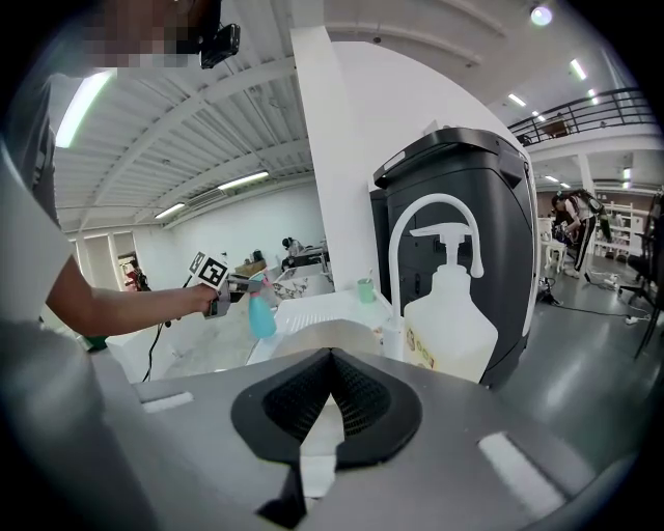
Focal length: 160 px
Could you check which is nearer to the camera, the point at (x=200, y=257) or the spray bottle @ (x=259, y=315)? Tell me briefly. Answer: That's the point at (x=200, y=257).
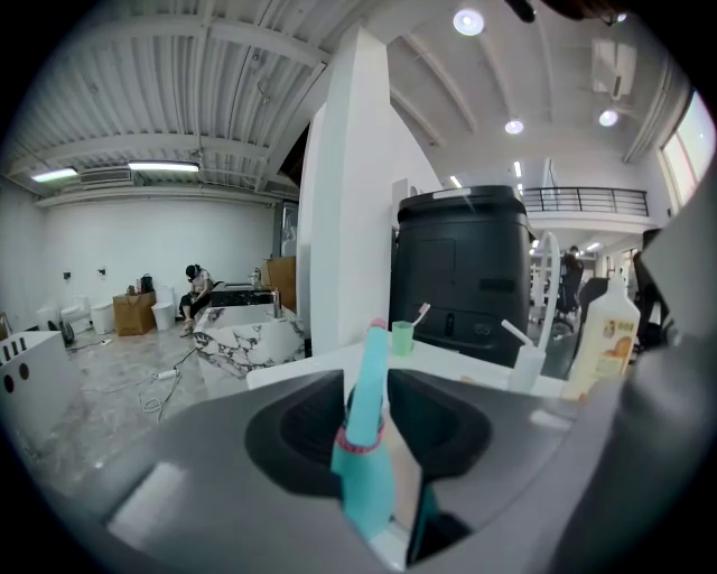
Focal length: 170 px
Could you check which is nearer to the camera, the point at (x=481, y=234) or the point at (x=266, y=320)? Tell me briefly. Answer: That's the point at (x=481, y=234).
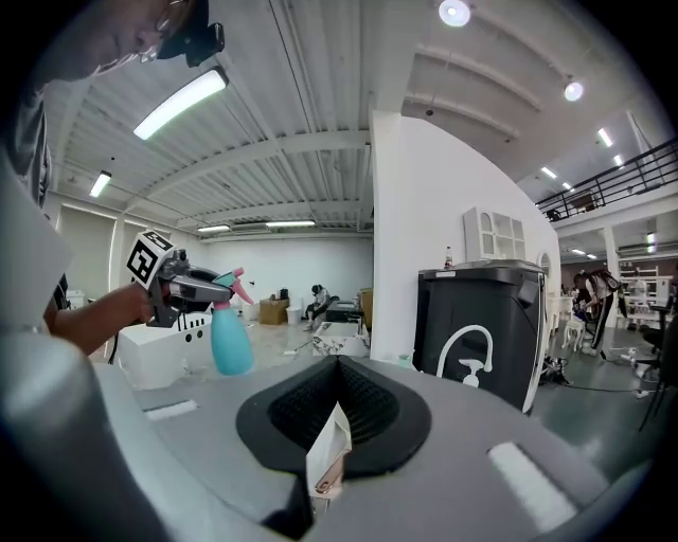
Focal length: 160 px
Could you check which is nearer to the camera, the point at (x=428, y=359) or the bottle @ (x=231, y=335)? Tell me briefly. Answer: That's the bottle @ (x=231, y=335).
